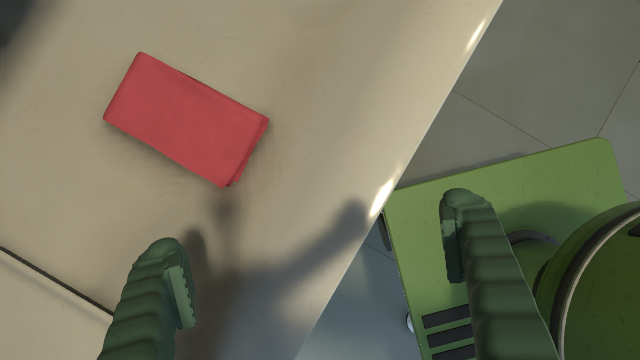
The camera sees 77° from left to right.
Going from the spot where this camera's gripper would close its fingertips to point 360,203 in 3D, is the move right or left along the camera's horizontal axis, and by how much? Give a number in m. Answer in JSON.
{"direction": "right", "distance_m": 0.051}

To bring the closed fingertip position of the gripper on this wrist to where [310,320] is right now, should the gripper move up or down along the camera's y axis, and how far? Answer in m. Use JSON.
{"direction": "down", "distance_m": 0.127}

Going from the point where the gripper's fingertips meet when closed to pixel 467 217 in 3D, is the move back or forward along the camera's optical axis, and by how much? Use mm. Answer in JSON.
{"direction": "back", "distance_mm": 38}

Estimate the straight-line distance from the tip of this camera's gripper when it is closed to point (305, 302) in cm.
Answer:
26.4

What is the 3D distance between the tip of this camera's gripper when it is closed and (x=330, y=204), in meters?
0.246

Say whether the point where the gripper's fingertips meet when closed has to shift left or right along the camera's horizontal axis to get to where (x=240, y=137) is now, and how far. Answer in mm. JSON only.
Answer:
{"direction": "left", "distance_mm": 90}

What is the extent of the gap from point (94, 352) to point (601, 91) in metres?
1.638

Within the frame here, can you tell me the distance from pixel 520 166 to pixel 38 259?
86.9 centimetres

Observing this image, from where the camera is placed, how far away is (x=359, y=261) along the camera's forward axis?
4.493ft

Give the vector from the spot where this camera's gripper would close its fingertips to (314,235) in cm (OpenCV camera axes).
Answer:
(-0.4, 2.8, 24.4)

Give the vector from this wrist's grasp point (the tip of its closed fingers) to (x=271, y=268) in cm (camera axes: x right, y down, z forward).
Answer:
(-5.4, 6.6, 24.2)

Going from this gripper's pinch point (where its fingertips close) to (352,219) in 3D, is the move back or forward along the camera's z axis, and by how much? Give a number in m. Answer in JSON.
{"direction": "forward", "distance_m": 0.245}

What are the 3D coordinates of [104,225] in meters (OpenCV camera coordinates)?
(-0.252, 0.053, 0.471)

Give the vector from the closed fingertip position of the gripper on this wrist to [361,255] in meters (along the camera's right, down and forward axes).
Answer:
(0.144, 0.219, 1.140)

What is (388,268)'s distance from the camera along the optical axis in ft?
4.496

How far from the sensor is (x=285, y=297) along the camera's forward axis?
0.471 m

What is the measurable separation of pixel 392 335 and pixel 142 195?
1121 mm

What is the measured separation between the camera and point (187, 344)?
46.8 cm

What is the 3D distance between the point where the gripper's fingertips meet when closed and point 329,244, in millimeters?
247

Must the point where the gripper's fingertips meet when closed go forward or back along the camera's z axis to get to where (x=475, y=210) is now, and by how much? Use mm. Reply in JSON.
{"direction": "back", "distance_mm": 31}
